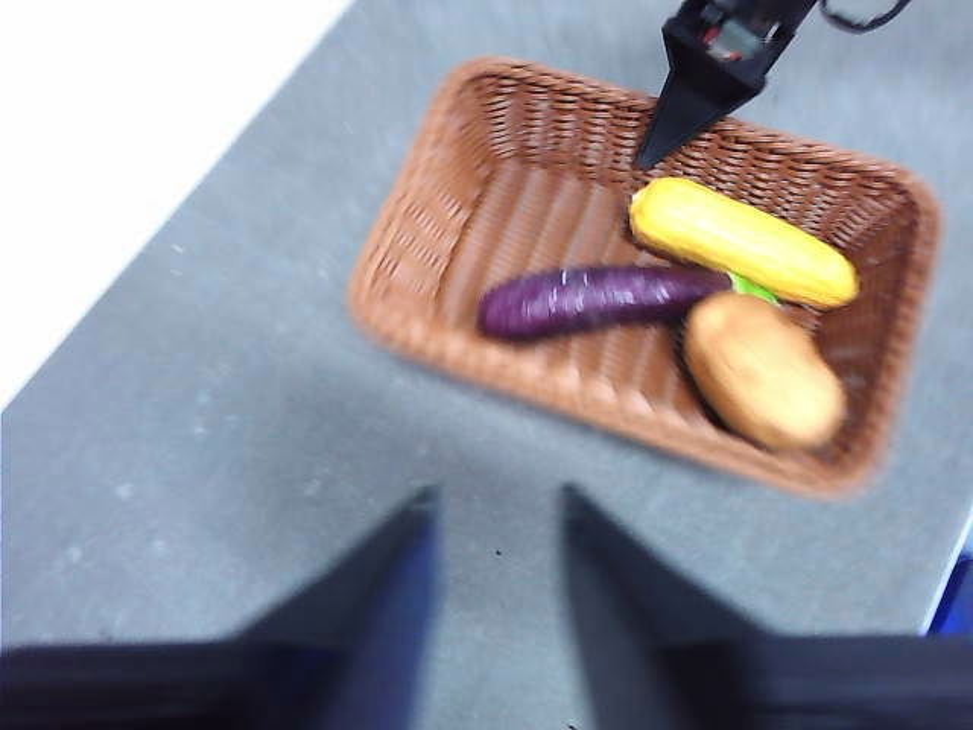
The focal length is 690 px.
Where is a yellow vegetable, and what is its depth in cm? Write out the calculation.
Pixel: (742, 242)
Opposite edges: (634, 195), (852, 298)
Size in pixels = √((852 − 634)² + (298 − 195)²) = 241 px
True size ≈ 15.6 cm
Depth = focal length × true size ÷ size in pixels = 690 × 15.6 ÷ 241 = 44.7 cm
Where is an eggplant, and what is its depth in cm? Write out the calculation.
Pixel: (593, 300)
Opposite edges: (478, 315), (729, 279)
Size in pixels = √((729 − 478)² + (315 − 279)²) = 254 px
True size ≈ 16.5 cm
Depth = focal length × true size ÷ size in pixels = 690 × 16.5 ÷ 254 = 44.8 cm
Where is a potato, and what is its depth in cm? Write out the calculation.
Pixel: (762, 370)
Opposite edges: (710, 297), (811, 449)
Size in pixels = √((811 − 710)² + (449 − 297)²) = 182 px
True size ≈ 10.8 cm
Depth = focal length × true size ÷ size in pixels = 690 × 10.8 ÷ 182 = 40.9 cm
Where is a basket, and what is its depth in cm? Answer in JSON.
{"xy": [441, 242], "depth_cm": 49.6}
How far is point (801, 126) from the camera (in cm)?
60.4
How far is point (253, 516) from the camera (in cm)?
56.7
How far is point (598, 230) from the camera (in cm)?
51.2
